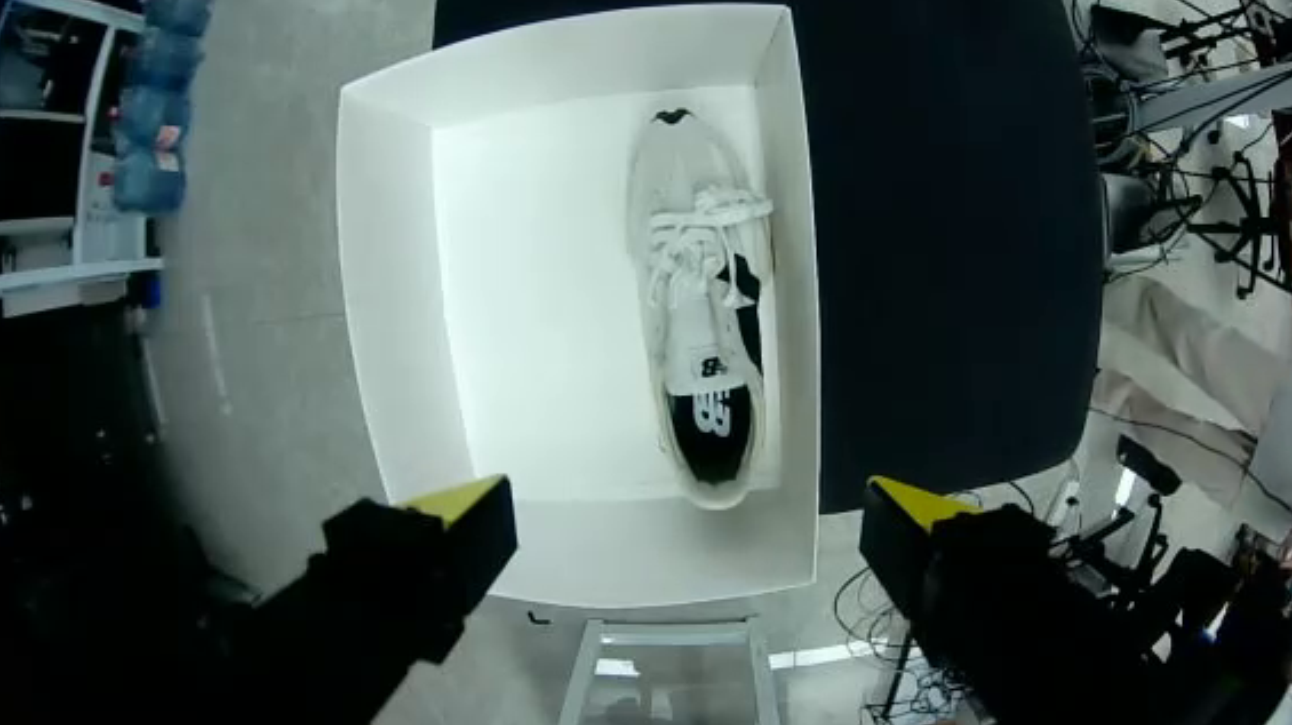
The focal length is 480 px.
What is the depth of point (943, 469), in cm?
42.1
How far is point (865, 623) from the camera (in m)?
1.29
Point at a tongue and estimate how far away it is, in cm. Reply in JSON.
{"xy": [696, 371], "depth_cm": 31.0}
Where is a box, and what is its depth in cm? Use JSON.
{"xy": [492, 293], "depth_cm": 40.3}
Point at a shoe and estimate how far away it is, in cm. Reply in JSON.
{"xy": [696, 213], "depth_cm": 32.0}
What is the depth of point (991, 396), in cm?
41.0
